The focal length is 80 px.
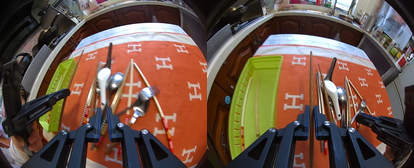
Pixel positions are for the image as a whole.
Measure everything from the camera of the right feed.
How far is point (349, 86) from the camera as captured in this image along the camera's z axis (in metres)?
0.250

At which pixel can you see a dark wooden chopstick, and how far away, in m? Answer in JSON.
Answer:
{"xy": [311, 93], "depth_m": 0.143}

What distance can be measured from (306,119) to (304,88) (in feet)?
0.451

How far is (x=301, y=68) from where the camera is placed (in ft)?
0.828

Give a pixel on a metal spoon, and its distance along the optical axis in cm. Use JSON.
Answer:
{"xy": [342, 96], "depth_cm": 21.0}

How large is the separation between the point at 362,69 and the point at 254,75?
1.461 ft

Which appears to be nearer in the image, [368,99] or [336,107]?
[336,107]

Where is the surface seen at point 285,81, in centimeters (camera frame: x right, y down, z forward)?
(-7.1, -1.8, 21.9)

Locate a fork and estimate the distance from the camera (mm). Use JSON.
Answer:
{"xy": [361, 107], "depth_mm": 201}

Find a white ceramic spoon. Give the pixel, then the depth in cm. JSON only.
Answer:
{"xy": [331, 93], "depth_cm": 20.3}

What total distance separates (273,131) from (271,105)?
0.129 metres

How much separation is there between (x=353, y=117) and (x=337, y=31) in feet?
3.078

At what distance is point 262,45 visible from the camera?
11.47 inches

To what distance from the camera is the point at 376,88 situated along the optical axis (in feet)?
0.909

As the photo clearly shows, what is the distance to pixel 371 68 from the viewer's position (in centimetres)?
34.7

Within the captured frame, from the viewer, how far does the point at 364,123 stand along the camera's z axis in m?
0.119

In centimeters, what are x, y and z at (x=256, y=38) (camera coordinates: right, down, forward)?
(-37.9, -34.9, 38.9)

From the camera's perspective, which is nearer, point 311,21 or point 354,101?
point 354,101

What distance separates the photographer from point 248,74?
18.9cm

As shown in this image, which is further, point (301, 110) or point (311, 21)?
point (311, 21)

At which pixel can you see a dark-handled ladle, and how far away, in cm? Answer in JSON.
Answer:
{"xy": [331, 70], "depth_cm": 23.8}

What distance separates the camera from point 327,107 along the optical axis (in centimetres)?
19.7

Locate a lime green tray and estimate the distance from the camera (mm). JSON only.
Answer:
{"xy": [267, 60], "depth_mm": 208}
